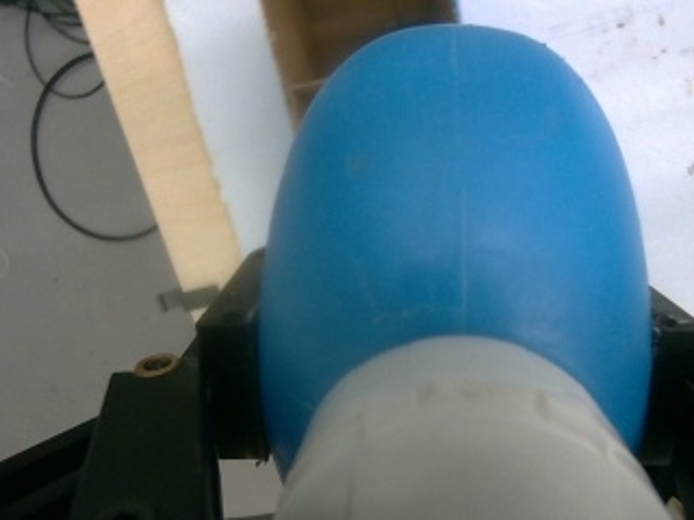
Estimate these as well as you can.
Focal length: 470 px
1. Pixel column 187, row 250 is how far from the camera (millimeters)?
approximately 492 mm
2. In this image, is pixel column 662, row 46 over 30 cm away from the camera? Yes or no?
yes
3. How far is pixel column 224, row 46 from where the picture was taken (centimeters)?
approximately 42.5 cm
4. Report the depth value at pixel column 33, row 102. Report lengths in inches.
approximately 46.5 in
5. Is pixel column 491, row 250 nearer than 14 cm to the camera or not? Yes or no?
yes
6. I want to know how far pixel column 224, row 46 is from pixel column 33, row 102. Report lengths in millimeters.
approximately 1011 mm
